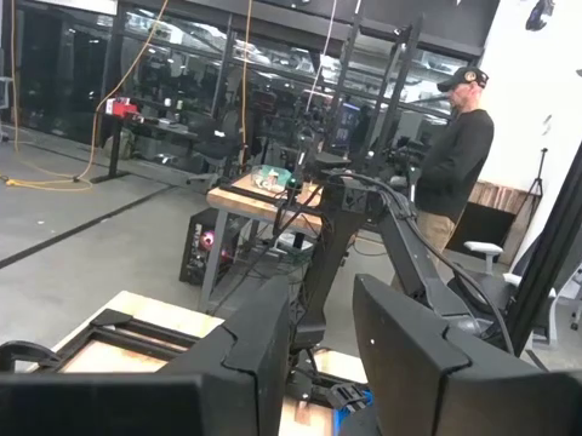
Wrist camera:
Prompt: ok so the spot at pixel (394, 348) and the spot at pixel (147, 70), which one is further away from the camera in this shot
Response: spot at pixel (147, 70)

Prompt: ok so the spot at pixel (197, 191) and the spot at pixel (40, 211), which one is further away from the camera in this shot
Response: spot at pixel (197, 191)

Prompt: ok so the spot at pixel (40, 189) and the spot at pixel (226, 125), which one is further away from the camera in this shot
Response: spot at pixel (226, 125)

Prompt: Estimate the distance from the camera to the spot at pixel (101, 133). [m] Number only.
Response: 5.17

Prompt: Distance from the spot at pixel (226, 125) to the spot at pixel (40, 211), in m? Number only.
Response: 2.12

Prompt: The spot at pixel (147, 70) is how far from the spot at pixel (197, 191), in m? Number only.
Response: 1.62

